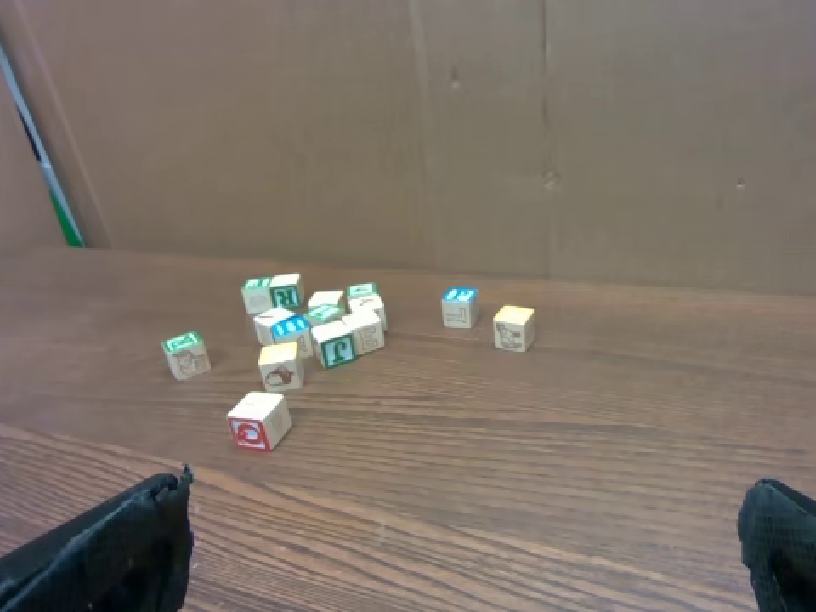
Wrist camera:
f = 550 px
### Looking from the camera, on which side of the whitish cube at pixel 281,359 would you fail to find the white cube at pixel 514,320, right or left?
left

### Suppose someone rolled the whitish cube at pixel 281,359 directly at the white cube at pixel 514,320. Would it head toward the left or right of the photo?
right

